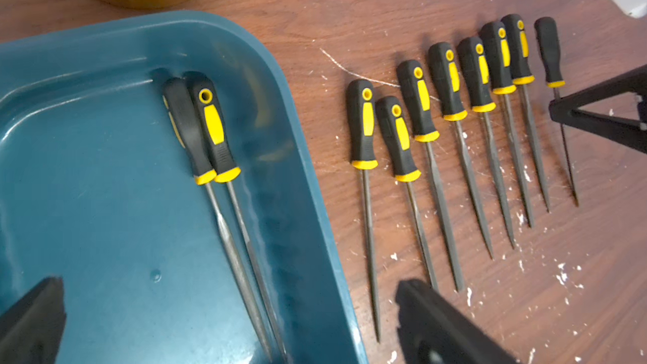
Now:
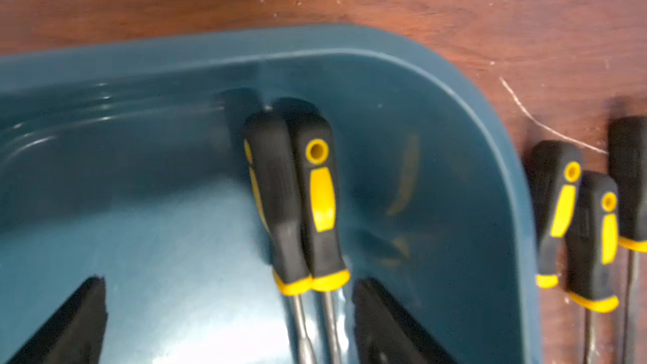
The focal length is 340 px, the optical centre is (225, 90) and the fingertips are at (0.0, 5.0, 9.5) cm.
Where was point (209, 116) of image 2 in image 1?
[143, 86]
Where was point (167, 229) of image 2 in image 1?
[123, 159]
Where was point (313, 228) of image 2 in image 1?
[211, 142]
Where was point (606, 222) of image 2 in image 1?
[397, 124]
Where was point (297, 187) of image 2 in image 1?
[196, 117]
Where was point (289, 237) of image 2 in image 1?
[196, 145]
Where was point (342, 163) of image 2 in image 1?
[225, 104]
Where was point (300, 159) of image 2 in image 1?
[196, 101]
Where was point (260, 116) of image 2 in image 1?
[170, 80]
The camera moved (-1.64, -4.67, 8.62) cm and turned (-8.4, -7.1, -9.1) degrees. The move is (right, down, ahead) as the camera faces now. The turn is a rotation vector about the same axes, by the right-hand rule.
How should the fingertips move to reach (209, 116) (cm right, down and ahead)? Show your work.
Match in image 1: (143, 86)
Lens distortion: small
Corrected for the turn = (143, 86) rotated by (8.4, 7.1, 9.1) degrees = (191, 27)
Parallax in y = 27 - 116 = -89 px
Pixels from centre = 27 - 90 = -63 px
Depth = (focal length * move down - pixels from centre * move ahead) / parallax = (340 * (-4.67) - (-63) * 8.62) / (-89) = (-1587.8 - (-543.06)) / (-89) = -1044.74 / (-89) = 11.7 cm
Right of the camera = (x - centre x) * depth / focal length = (209 - 225) * 11.7 / 340 = -0.6 cm
Down from the camera = (y - centre y) * depth / focal length = (116 - 90) * 11.7 / 340 = 0.9 cm
From the fingertips = (right, down, depth) - fingertips = (-0.6, 0.9, 11.7) - (0.0, 5.0, 9.5) = (-0.6, -4.1, 2.2) cm
Would closing now pinch that exact spot? no
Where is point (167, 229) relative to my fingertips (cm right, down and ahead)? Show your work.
Match in image 1: (123, 159)
Lens distortion: small
Corrected for the turn = (123, 159) rotated by (8.4, 7.1, 9.1) degrees = (163, 94)
Parallax in y = 94 - 229 = -135 px
Pixels from centre = 94 - 90 = 4 px
Depth = (focal length * move down - pixels from centre * move ahead) / parallax = (340 * (-4.67) - 4 * 8.62) / (-135) = (-1587.8 - 34.48) / (-135) = -1622.28 / (-135) = 12.0 cm
Right of the camera ~ -2.0 cm
Down from the camera ~ 4.6 cm
From the fingertips = (right, down, depth) - fingertips = (-2.0, 4.6, 12.0) - (0.0, 5.0, 9.5) = (-2.0, -0.4, 2.5) cm
Would closing now pinch that exact spot? no
